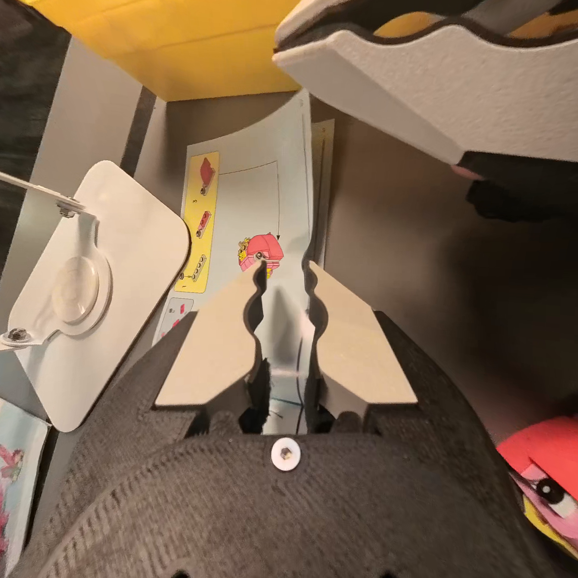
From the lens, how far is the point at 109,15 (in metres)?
0.14

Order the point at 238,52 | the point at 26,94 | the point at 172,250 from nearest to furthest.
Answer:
1. the point at 238,52
2. the point at 172,250
3. the point at 26,94

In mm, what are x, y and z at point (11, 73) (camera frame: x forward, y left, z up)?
(1818, 2082, 1615)

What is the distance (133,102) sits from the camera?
23.9 centimetres

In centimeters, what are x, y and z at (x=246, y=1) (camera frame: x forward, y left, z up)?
(11.9, 2.1, 14.0)

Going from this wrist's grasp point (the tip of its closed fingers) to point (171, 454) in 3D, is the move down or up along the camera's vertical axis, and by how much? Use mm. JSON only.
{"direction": "down", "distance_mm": 49}

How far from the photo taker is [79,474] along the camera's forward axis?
50 millimetres

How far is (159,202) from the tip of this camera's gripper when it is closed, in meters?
0.14

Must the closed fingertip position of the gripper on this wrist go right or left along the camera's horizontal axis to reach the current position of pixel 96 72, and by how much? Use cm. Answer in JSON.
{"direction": "left", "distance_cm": 21.2}

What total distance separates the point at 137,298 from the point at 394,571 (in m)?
0.23

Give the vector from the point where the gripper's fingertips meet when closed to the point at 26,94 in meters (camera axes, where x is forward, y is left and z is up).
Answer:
(1.546, 1.838, 1.348)

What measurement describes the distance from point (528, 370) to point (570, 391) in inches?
0.64

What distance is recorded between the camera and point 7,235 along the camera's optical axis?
1602mm

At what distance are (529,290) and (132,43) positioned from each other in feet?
0.90

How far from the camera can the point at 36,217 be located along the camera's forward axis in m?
0.28

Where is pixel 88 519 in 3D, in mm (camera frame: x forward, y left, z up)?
(43, 35, -40)

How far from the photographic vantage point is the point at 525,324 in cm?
11.9

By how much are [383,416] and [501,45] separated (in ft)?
0.28

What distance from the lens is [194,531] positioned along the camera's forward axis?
0.133ft

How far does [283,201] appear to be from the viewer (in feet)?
0.56

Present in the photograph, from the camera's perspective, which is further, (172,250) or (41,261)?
(41,261)

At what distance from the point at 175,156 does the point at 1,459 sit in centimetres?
34.8

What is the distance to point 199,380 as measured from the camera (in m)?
0.07

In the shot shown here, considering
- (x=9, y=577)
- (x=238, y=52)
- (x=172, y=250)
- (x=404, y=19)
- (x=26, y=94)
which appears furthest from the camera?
(x=26, y=94)

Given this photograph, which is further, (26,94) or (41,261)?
(26,94)

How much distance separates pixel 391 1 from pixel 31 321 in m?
0.36
